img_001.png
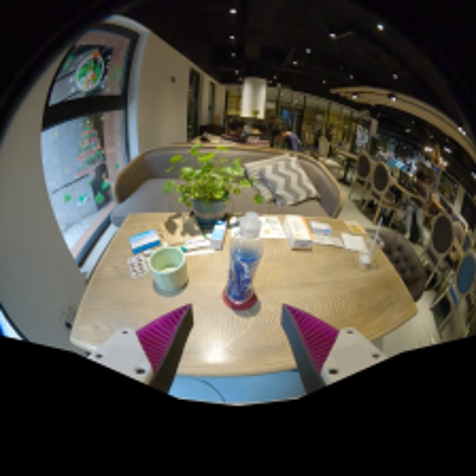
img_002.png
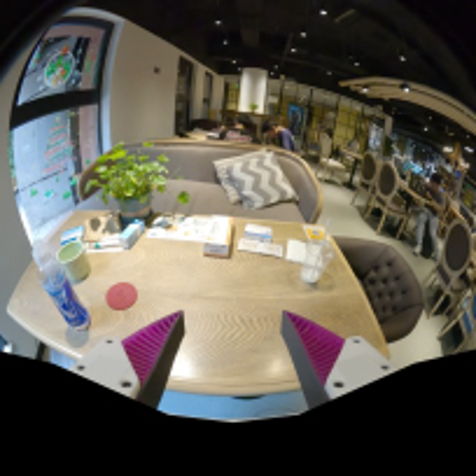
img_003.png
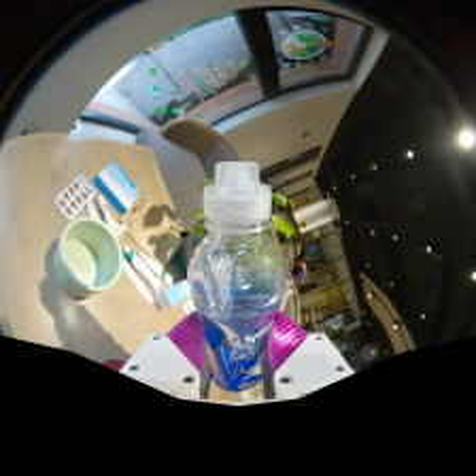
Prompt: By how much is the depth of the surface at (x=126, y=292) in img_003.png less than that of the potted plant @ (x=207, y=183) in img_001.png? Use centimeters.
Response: 31cm

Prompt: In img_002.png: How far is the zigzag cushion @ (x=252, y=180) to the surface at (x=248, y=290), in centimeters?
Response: around 101cm

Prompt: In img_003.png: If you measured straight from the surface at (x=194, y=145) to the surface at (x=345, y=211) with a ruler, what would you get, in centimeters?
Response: around 479cm

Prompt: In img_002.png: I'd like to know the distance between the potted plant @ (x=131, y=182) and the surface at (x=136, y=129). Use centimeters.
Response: around 203cm

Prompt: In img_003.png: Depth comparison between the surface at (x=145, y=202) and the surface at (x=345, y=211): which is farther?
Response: the surface at (x=345, y=211)

